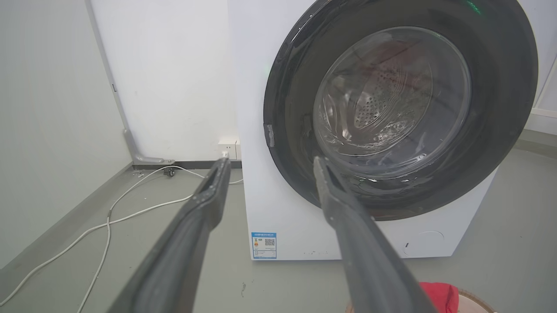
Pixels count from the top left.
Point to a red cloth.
(441, 297)
